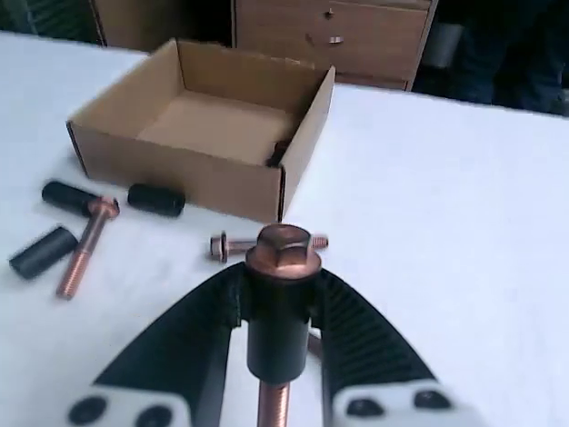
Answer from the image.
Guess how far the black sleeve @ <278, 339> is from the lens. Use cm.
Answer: ~12.7 cm
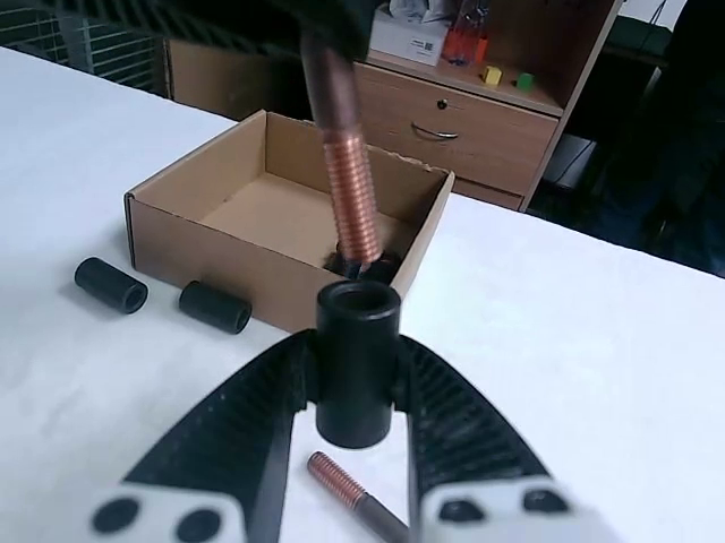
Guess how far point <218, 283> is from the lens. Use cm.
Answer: ~28.4 cm
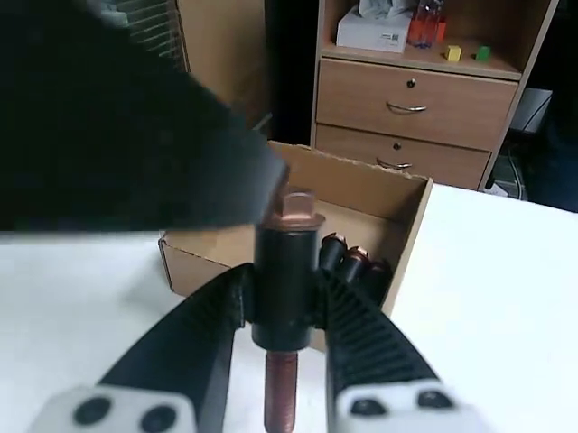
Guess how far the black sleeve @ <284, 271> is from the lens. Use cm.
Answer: ~12.3 cm
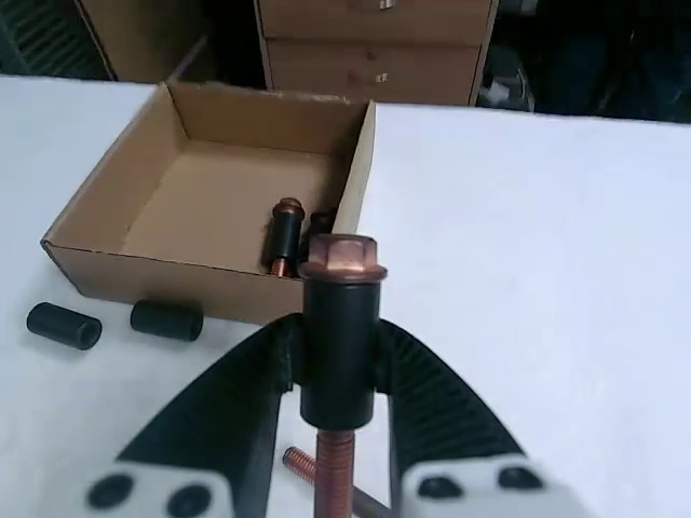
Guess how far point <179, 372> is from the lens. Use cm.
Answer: ~25.4 cm
